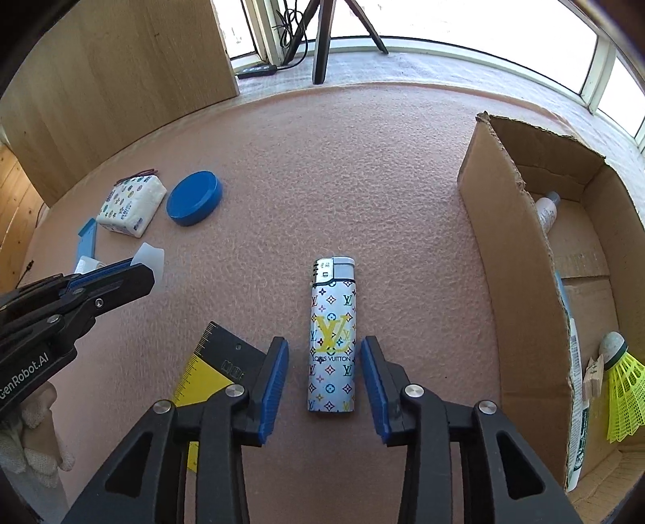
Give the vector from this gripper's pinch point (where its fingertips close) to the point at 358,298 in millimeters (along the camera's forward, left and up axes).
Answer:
(7, -18, 26)

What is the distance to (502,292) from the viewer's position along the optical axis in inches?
4.29

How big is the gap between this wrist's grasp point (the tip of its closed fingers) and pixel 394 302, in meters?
0.045

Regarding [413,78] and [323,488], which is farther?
[413,78]

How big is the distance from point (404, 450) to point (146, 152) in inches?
16.11

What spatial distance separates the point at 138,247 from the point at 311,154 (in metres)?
0.170

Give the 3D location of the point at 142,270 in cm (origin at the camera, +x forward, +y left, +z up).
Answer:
(11.2, 10.1, 0.5)

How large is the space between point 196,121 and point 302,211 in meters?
0.238

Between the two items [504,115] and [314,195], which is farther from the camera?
[504,115]

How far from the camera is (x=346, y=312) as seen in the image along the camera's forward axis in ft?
0.400

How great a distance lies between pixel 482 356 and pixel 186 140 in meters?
0.348

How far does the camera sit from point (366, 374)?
9.7cm

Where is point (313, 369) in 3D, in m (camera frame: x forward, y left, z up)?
(0.112, 0.005, -0.042)

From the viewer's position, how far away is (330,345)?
0.115 metres

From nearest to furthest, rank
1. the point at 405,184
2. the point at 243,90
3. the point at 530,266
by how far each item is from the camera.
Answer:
the point at 530,266, the point at 405,184, the point at 243,90

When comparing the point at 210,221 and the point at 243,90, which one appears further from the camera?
the point at 243,90

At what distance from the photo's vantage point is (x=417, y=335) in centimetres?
12.4

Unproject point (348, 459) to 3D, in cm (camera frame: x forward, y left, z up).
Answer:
(10.4, -1.3, -9.2)

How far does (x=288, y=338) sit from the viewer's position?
5.20 inches

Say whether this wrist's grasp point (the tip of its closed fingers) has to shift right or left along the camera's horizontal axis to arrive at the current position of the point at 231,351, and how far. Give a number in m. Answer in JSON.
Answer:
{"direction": "left", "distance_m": 0.054}

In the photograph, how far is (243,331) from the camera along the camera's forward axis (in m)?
0.136

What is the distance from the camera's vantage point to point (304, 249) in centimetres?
15.1

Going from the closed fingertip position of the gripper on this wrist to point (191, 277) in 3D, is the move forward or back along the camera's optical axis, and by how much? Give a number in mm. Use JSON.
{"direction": "forward", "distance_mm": 25}

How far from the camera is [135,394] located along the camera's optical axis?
12.6cm

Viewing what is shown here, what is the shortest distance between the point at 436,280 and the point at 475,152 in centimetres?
8.5

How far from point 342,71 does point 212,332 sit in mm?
363

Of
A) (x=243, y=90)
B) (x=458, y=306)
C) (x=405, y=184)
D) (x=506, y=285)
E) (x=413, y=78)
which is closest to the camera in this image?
(x=506, y=285)
